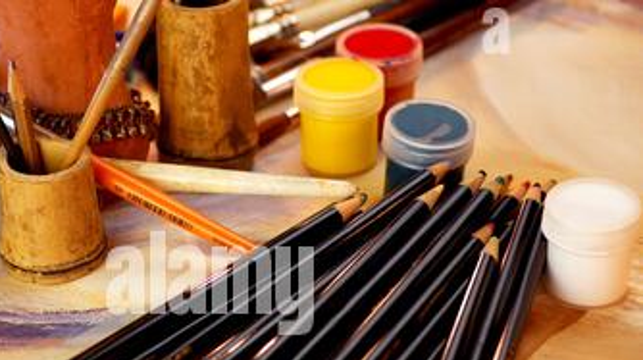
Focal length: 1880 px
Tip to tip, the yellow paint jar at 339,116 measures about 5 centimetres.
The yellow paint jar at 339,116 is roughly 3 centimetres across.
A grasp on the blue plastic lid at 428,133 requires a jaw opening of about 3 centimetres.
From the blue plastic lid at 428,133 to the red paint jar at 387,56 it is 6 centimetres.
